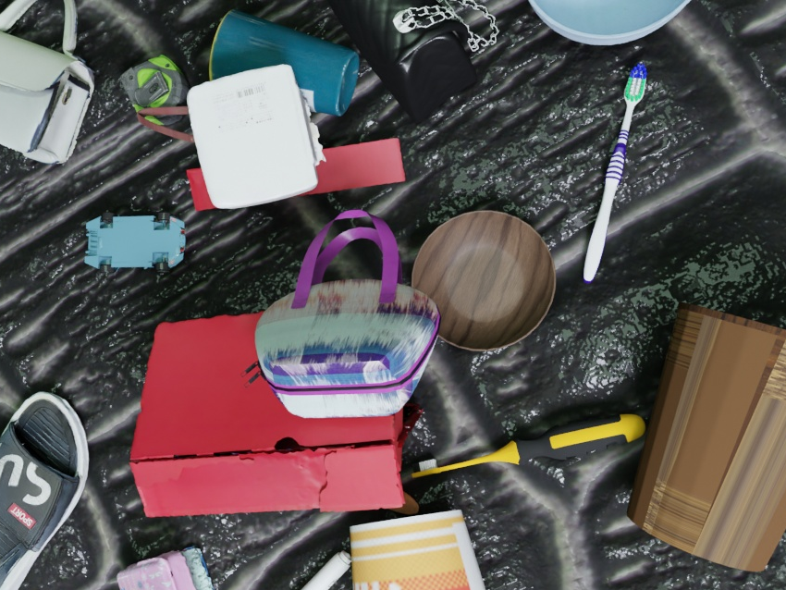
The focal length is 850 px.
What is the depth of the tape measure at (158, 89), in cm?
83.1
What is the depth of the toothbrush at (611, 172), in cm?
71.0
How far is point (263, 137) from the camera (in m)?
0.697
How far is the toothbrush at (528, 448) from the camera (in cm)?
71.6
